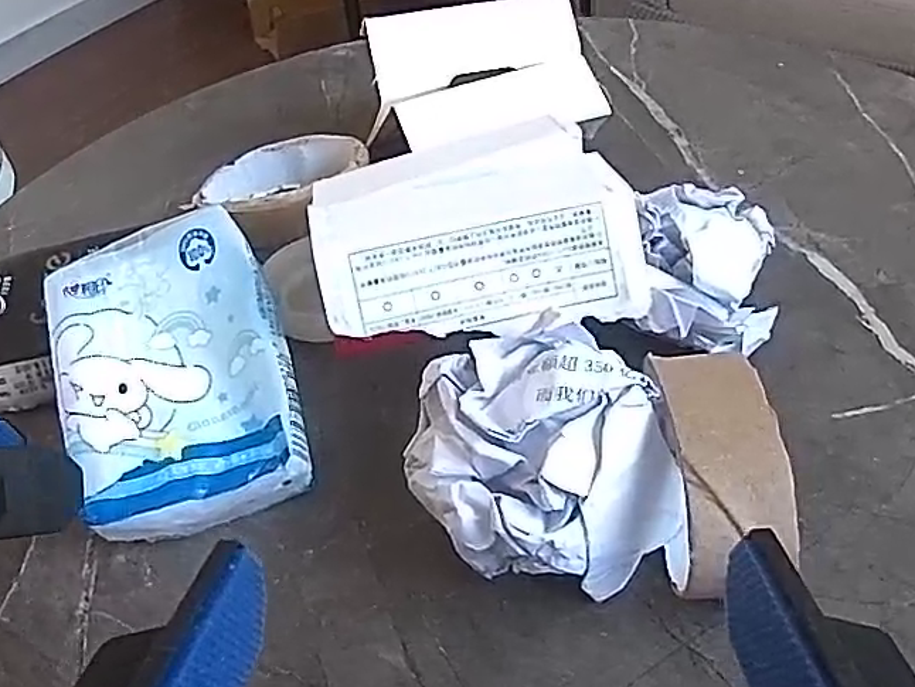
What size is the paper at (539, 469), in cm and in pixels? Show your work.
Real size ≈ 5.0 cm
Edges: (415, 494), (668, 444)
Size in pixels = √((668 - 415)² + (494 - 444)²) = 258 px
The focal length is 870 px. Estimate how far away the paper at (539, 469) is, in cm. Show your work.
Distance = focal length · real size / size in pixels = 870 · 5.0 / 258 = 16.9 cm
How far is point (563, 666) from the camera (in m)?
0.16
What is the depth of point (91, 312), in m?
0.20
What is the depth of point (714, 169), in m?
0.30
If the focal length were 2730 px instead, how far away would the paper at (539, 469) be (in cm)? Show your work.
Distance = focal length · real size / size in pixels = 2730 · 5.0 / 258 = 52.9 cm
